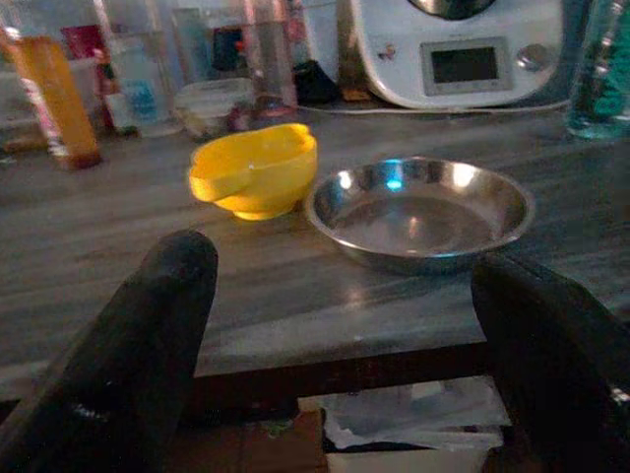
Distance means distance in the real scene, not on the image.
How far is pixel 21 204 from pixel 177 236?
0.434m

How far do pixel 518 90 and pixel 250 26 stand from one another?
391mm

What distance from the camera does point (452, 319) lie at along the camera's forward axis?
21.9cm

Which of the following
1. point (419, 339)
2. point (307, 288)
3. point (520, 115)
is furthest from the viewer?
point (520, 115)

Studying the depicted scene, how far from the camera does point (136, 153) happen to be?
54.0cm

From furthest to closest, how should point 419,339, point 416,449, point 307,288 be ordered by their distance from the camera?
1. point 416,449
2. point 307,288
3. point 419,339

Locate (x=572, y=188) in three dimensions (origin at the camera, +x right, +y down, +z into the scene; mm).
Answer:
(217, -39, 337)

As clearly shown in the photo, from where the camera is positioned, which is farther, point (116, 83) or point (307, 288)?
point (116, 83)

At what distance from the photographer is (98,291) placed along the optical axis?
26.9 centimetres

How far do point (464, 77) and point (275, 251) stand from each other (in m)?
0.413

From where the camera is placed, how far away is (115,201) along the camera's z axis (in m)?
0.404

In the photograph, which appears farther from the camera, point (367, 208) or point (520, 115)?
point (520, 115)

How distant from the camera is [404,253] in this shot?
0.748 ft

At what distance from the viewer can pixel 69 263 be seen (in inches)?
12.01

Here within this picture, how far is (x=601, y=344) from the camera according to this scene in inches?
2.40

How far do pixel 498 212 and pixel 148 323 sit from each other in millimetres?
282

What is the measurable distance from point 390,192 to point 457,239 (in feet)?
0.250

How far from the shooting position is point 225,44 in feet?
2.268

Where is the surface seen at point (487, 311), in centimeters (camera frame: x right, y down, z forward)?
(4.0, 1.8, 9.3)

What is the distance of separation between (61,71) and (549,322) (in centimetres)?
55.2

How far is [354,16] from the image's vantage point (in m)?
0.574

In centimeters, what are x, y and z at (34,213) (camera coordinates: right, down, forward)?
(-28.1, -2.1, 39.6)

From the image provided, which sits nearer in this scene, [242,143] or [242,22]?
[242,143]
